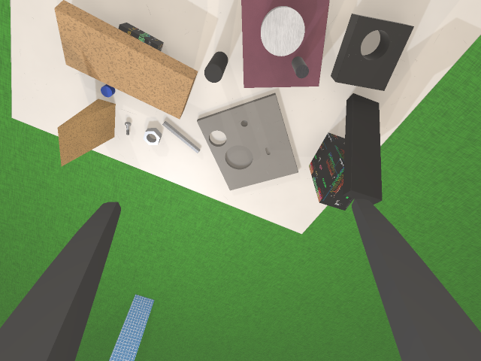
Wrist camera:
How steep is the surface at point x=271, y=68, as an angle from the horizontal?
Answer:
0 deg.
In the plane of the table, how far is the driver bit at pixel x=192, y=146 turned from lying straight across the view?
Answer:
44 deg.
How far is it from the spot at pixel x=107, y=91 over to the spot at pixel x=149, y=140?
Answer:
9.7cm.
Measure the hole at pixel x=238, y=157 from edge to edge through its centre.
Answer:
4.9cm.
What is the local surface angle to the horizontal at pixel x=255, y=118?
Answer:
0 deg.
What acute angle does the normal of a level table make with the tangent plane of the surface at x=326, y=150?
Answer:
0 deg.
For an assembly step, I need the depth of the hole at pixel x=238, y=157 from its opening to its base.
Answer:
0.6cm.
